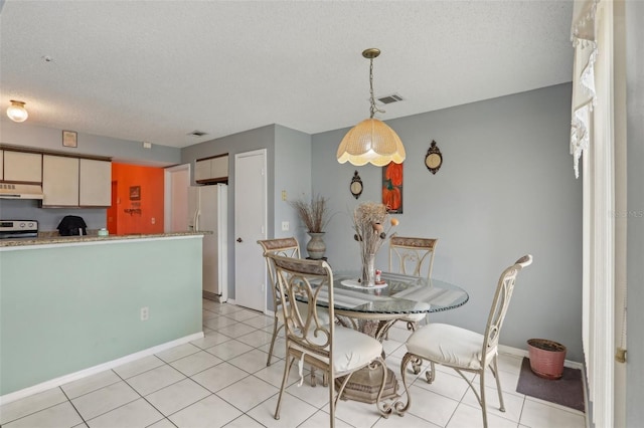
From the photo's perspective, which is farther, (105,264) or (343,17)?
(105,264)

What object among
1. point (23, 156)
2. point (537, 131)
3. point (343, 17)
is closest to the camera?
point (343, 17)

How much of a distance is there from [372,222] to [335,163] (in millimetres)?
2067

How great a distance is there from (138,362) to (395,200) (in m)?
3.04

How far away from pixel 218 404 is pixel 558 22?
3.22 m

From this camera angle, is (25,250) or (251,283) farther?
(251,283)

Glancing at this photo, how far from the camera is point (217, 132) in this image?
4.39 metres

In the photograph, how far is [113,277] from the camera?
2689mm

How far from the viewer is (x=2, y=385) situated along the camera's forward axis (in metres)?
2.15

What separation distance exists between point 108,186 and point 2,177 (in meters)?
1.14

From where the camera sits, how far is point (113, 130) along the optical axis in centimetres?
421

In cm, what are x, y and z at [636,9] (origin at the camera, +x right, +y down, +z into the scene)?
(66, -43, 66)

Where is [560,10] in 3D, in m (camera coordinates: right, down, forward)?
(1.32, -1.12, 1.72)

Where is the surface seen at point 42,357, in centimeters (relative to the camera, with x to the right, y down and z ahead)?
(-209, 107, 233)

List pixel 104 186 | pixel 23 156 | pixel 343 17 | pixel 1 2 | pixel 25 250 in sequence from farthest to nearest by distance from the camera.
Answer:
pixel 104 186 → pixel 23 156 → pixel 25 250 → pixel 343 17 → pixel 1 2

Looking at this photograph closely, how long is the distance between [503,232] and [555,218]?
1.39 feet

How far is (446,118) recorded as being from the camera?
3.33m

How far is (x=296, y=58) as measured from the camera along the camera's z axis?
7.50ft

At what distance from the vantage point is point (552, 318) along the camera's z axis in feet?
8.95

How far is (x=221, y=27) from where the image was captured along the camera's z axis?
6.29 feet

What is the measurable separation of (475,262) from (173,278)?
119 inches

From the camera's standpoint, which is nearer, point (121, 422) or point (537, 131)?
point (121, 422)

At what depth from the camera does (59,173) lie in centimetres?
430
